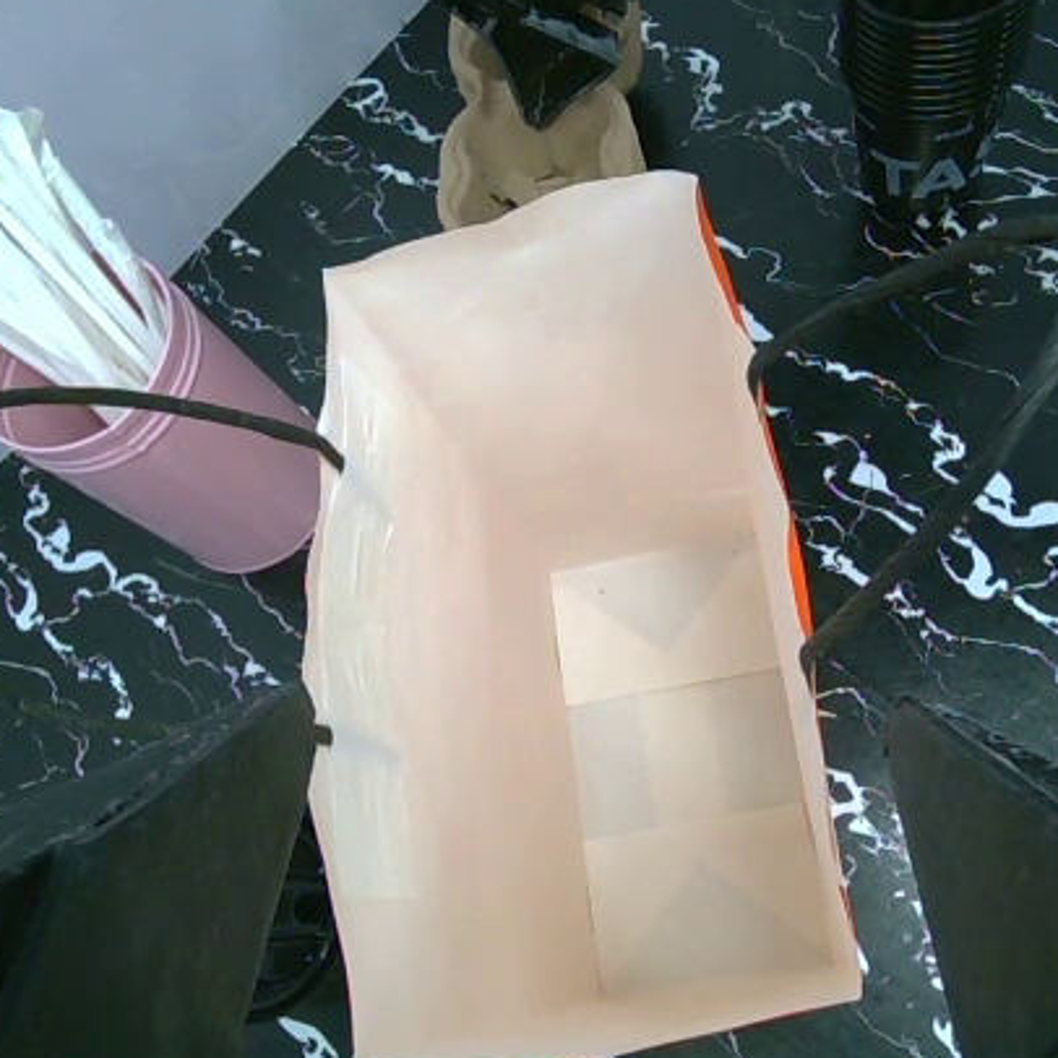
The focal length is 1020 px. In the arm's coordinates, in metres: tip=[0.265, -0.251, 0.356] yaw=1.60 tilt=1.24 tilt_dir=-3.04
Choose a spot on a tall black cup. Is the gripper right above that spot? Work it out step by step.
Tall black cup: pixel (968, 37)
Where the gripper would land: (757, 887)
Error right in the picture ≈ 0.113 m
Error up in the picture ≈ 0.335 m
Picture right, in the arm's axes = (cos(yaw), sin(yaw)) = (cos(1.60), sin(1.60)) = (-0.029, 1.000)
Picture up, in the arm's axes = (-sin(yaw), cos(yaw)) = (-1.000, -0.029)
Move = error right × picture right + error up × picture up = 0.113 × (-0.029, 1.000) + 0.335 × (-1.000, -0.029) = (-0.338, 0.103) m
Goal = tip + move = (0.265, -0.251) + (-0.338, 0.103) = (-0.073, -0.148) m
Length of the move = √((-0.338)² + 0.103²) = 0.353 m
Lined up (within 0.02 m)? 0.353 ≥ 0.02, so no
